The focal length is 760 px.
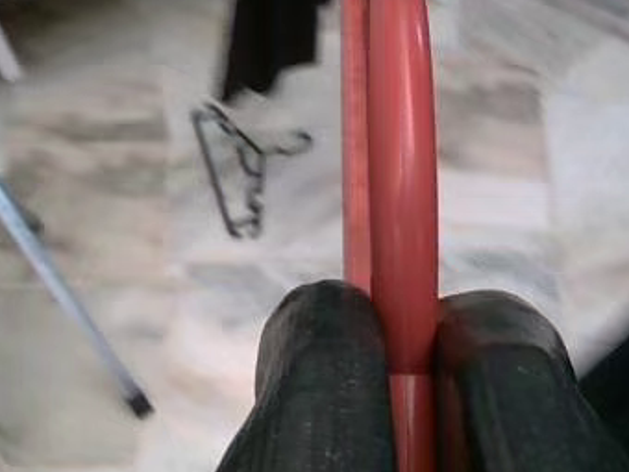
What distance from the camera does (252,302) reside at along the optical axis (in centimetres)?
106.2

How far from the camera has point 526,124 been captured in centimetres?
123.2

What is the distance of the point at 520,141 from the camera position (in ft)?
3.96

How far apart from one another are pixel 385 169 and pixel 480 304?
0.02 metres

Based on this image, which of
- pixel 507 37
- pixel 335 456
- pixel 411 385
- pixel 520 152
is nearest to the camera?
pixel 335 456

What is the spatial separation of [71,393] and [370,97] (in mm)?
988

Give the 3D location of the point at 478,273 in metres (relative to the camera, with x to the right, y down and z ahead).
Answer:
(0.231, 0.052, 1.036)

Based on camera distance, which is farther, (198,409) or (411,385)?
(198,409)

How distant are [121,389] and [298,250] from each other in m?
0.33

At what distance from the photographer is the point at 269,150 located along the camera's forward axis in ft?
4.22

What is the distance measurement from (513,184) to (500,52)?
351mm

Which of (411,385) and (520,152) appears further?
(520,152)

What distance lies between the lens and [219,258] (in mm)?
1131

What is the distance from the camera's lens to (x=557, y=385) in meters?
0.07

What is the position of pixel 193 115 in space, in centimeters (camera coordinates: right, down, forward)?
(-21.8, -21.9, 138.7)

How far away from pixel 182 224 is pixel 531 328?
113.9 centimetres

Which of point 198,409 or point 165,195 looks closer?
point 198,409

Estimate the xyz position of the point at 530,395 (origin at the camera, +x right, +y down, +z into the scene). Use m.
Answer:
(0.020, 0.014, 0.066)

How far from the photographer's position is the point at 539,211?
1097 millimetres

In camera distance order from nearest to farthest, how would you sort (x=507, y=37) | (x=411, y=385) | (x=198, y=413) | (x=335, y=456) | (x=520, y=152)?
1. (x=335, y=456)
2. (x=411, y=385)
3. (x=198, y=413)
4. (x=520, y=152)
5. (x=507, y=37)

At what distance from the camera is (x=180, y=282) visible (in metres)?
1.11

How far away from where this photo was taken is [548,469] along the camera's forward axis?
5.9cm
